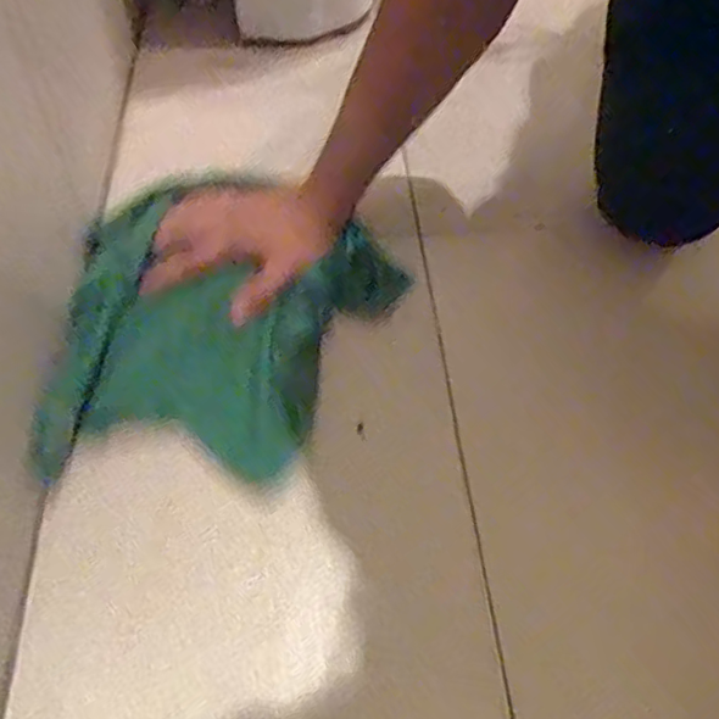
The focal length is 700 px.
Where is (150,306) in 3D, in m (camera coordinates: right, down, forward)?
(-0.172, -0.044, 0.576)

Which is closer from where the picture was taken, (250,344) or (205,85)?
(250,344)

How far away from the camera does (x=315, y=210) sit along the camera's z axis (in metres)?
0.621

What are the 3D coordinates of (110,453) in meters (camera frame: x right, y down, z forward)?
(-0.179, 0.068, 0.503)

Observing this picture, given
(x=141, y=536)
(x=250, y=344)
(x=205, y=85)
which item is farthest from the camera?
(x=205, y=85)

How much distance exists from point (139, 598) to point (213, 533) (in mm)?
63

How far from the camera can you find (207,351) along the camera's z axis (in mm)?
562

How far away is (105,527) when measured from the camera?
0.478m

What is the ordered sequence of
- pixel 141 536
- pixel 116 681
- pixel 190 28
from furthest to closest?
1. pixel 190 28
2. pixel 141 536
3. pixel 116 681

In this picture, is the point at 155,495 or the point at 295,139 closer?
the point at 155,495

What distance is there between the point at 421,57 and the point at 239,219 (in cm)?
20.9

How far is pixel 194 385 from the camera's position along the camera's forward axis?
0.545m

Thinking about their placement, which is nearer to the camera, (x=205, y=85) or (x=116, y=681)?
(x=116, y=681)

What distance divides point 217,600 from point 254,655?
0.141ft

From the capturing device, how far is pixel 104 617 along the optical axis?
1.461 ft

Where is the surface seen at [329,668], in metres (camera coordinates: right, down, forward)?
(-0.019, 0.194, 0.439)

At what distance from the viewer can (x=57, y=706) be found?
409mm

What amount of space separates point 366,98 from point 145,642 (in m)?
0.438

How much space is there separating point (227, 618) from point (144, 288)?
0.279 m

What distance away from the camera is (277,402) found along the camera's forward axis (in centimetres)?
54.8

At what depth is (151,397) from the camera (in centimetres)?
53.2

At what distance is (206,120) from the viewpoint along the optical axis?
77.9 centimetres

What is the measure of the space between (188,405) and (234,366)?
0.049 meters
